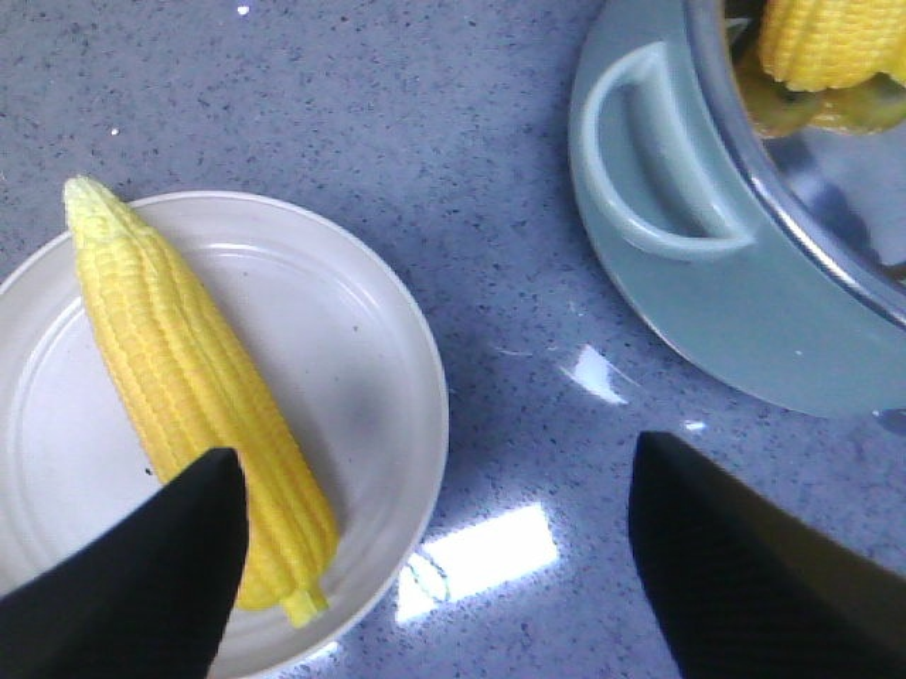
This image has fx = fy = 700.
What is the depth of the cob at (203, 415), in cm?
27.2
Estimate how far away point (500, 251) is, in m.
0.340
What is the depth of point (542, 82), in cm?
36.0
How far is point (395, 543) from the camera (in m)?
0.287
